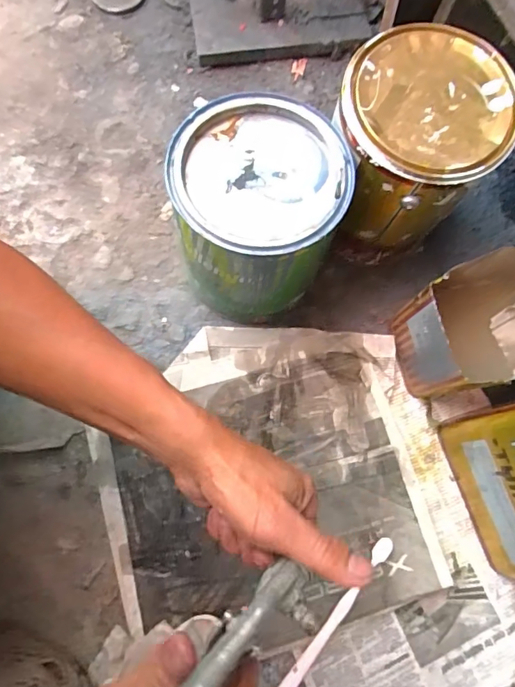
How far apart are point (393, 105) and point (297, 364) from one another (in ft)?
0.95

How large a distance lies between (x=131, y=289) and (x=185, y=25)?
0.41m

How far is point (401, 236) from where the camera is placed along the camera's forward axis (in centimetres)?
52.7

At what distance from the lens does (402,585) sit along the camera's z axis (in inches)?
19.95

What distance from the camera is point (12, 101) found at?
0.63 m

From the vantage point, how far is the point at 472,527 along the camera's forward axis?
537 mm

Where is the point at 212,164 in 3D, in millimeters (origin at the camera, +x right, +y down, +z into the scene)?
(-41, -162, 419)

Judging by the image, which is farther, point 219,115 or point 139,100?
point 139,100

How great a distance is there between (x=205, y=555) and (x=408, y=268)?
42.0 centimetres

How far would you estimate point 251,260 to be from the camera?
1.329ft

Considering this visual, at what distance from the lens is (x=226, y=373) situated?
55.1 centimetres

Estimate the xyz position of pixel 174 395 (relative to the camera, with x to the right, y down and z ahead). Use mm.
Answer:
(-52, 32, 302)

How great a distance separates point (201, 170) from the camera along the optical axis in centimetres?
41.5

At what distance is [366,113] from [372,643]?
516 mm

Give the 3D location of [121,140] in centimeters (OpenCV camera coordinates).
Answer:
(-18.4, -27.7, 63.3)

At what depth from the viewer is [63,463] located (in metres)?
0.53

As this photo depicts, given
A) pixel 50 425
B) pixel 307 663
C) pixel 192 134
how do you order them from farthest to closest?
pixel 50 425 → pixel 307 663 → pixel 192 134

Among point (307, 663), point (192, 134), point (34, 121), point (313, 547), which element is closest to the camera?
point (313, 547)

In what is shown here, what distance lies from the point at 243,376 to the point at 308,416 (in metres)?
0.09

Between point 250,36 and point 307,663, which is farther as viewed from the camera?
point 250,36

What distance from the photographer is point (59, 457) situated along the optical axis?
1.741 ft

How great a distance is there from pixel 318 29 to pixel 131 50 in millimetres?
273

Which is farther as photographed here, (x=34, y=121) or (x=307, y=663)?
(x=34, y=121)
